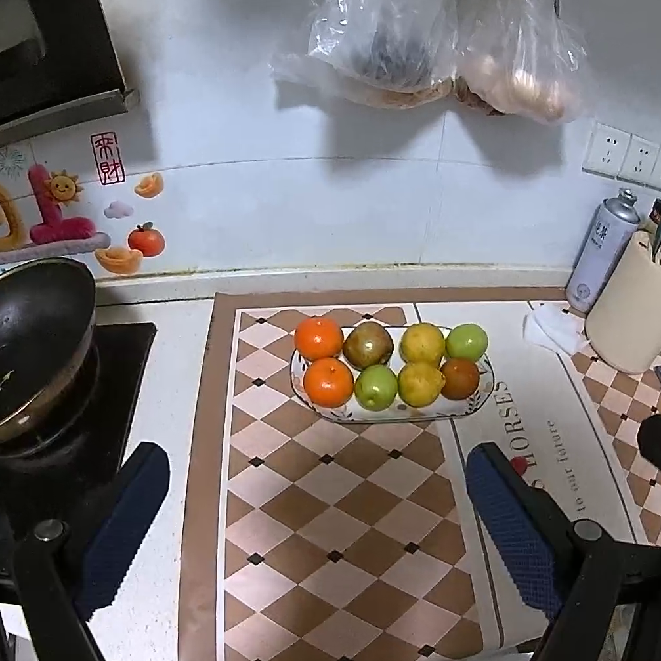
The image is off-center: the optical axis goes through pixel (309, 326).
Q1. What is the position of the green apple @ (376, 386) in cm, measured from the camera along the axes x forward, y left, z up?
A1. (47.8, -7.3, -6.5)

